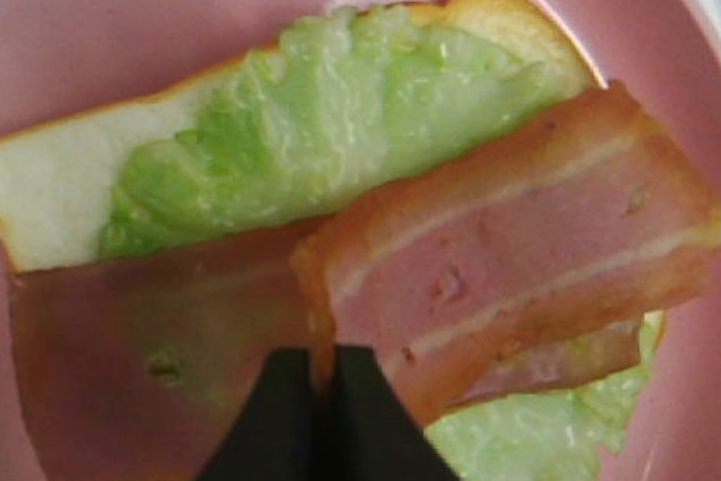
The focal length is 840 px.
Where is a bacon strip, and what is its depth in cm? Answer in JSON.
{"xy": [577, 225], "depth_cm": 17.3}
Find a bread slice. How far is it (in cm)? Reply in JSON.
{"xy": [36, 182], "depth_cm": 15.3}
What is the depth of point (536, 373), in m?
0.173
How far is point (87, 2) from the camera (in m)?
0.176
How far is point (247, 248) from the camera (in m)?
0.158
